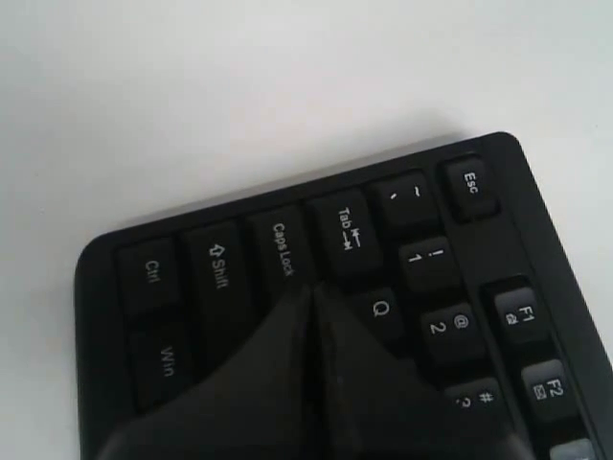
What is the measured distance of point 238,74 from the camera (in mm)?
172

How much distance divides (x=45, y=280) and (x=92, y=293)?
0.024 metres

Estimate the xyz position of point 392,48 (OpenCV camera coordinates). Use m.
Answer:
(0.032, -0.060, 0.175)

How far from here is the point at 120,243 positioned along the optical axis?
0.140m

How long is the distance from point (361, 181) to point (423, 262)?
0.030 metres

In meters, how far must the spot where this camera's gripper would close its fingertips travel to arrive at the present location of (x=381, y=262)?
0.030

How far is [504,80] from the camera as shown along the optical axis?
171mm

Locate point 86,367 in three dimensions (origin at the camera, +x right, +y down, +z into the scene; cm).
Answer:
(-6.0, 4.3, 13.0)

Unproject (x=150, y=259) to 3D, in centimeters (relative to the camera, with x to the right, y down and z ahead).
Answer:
(-4.4, 1.4, 13.5)

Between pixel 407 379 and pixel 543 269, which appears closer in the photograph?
pixel 407 379

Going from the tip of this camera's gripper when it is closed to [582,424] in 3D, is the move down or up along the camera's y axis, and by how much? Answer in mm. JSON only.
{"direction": "down", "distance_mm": 20}

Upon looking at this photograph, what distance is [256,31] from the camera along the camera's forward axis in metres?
0.177

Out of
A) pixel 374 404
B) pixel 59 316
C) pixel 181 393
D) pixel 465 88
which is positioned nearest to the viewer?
pixel 374 404

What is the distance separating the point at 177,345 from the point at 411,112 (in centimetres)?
10.9

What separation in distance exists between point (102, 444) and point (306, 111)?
0.387 feet

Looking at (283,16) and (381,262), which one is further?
(283,16)

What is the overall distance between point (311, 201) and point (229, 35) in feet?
0.258

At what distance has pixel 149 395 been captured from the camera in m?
0.125

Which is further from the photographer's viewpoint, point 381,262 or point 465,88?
point 465,88

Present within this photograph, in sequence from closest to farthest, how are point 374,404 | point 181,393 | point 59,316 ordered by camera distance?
point 374,404
point 181,393
point 59,316

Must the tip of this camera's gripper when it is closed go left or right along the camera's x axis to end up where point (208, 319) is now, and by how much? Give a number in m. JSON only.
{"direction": "left", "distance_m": 0.028}

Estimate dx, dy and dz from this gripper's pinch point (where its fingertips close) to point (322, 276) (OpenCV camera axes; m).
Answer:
(0.003, -0.015, 0.011)

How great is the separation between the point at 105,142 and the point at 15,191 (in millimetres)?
32

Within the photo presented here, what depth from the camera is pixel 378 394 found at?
67 mm

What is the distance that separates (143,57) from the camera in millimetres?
173

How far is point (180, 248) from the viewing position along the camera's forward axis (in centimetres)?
13.7

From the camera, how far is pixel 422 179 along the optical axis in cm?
13.8
